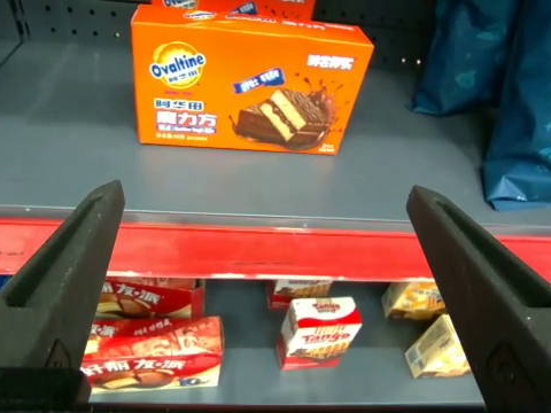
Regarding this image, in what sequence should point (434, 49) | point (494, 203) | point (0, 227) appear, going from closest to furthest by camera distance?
point (0, 227)
point (494, 203)
point (434, 49)

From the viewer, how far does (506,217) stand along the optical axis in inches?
12.62

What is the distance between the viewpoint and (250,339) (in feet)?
2.064

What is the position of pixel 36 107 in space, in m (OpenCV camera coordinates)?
(-0.228, -0.095, 0.337)

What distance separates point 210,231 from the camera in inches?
10.42

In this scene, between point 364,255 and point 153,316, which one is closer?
point 364,255

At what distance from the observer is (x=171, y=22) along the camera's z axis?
25.8cm

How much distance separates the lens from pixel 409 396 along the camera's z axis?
62.2 centimetres

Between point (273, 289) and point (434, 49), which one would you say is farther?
point (273, 289)

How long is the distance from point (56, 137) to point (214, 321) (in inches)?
12.94

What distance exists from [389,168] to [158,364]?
0.389 metres

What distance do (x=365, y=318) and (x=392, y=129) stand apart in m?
0.414

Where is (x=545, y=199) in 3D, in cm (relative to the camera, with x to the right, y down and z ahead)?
(22.7, -0.6, 33.6)

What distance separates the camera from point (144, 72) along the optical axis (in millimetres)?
273

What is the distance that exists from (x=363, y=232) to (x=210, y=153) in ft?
0.465

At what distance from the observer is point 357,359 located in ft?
2.118

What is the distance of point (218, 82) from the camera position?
28.6 centimetres
